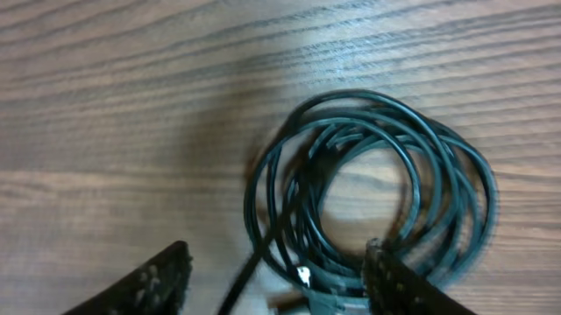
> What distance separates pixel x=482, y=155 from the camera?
Its depth is about 17 centimetres.
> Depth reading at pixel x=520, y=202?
That's 17 centimetres.
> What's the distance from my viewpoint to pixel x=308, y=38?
15 centimetres or so.
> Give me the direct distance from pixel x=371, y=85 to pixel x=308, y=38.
About 4 centimetres, straight-line.
